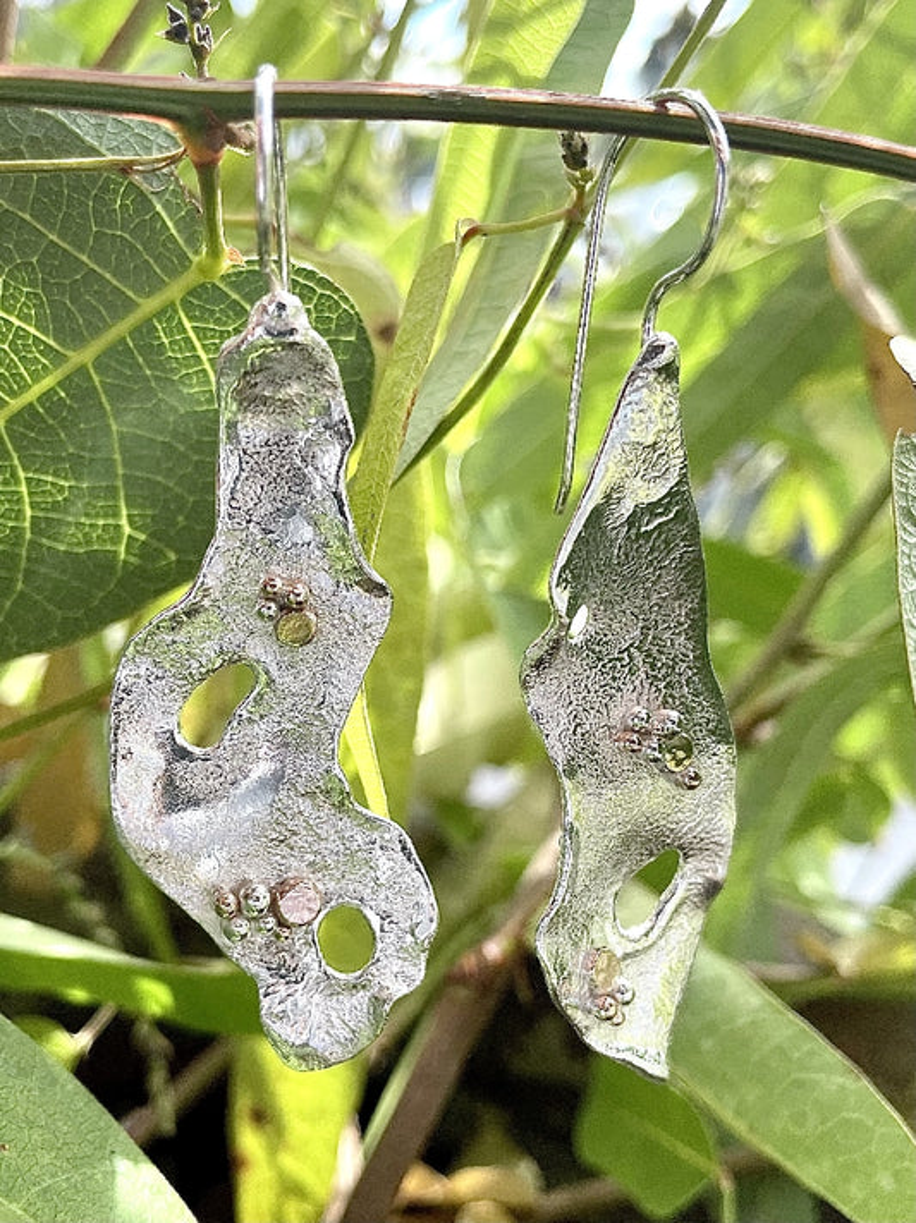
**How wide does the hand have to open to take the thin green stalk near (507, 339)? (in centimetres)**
Roughly 0.1 cm.

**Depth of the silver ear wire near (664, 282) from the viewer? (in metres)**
Maybe 0.132 m.

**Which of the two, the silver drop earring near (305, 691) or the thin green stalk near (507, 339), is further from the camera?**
Farther: the thin green stalk

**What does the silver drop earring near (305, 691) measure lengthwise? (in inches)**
I'd put the silver drop earring near (305, 691) at 2.3 in.

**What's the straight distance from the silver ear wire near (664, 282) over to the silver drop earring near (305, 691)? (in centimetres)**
3.5 cm or so.

